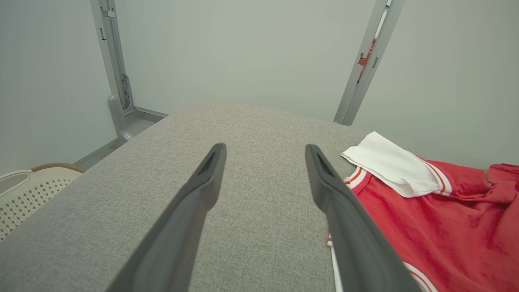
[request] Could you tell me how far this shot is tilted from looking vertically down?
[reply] 52°
